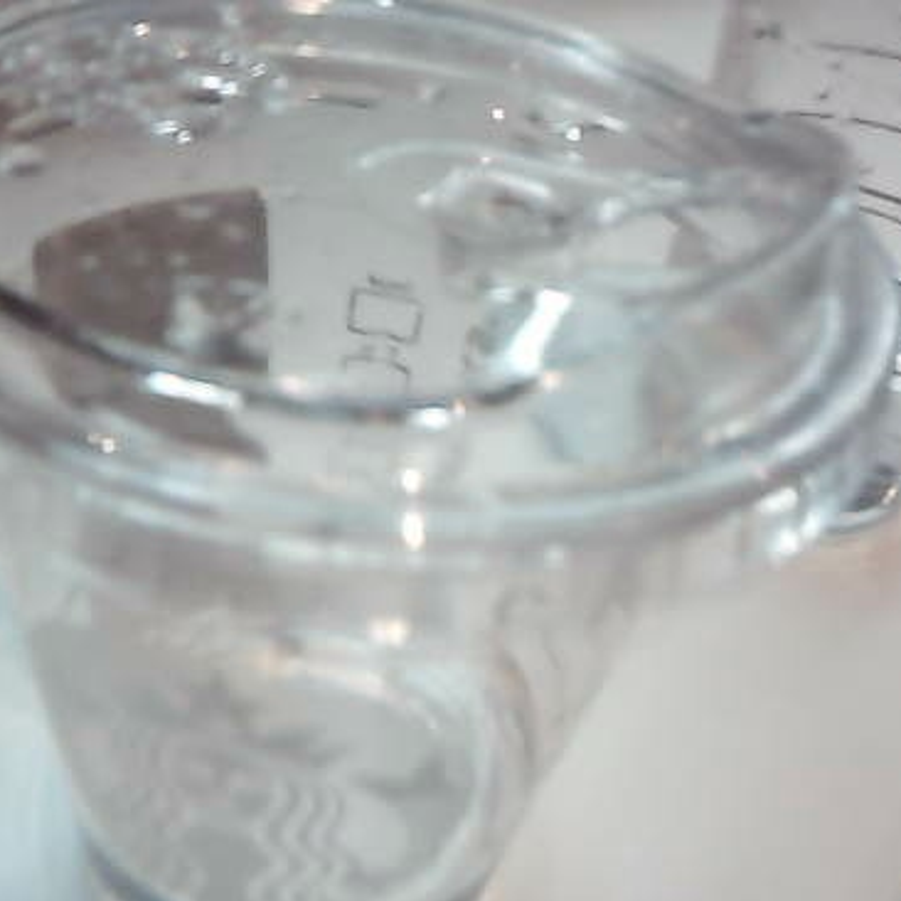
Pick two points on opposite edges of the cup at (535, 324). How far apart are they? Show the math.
True size ≈ 17.0 cm
Endpoints: (14, 605), (844, 158)
Size in the image = √((844 − 14)² + (605 − 158)²) = 943 px
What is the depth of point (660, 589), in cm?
23.2
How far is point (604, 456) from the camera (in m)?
0.255
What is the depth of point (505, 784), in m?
0.191
